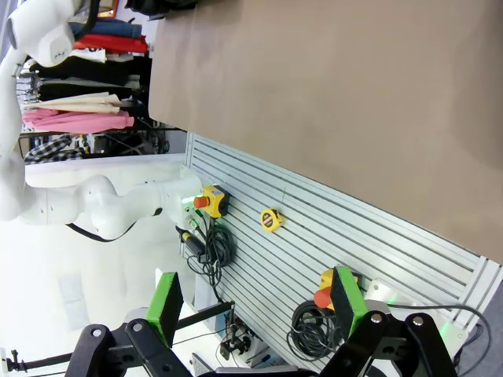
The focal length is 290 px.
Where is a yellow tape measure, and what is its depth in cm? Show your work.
Position in the image: (271, 220)
Edge pixels: (265, 209), (275, 229)
Apparent size = √((275 − 265)² + (229 − 209)²) = 22 px
Actual size ≈ 5.8 cm
Distance = focal length × actual size ÷ apparent size = 290 × 5.8 ÷ 22 = 76.5 cm
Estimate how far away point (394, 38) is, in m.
0.319
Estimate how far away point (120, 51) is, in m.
1.546
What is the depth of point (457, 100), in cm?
27.4
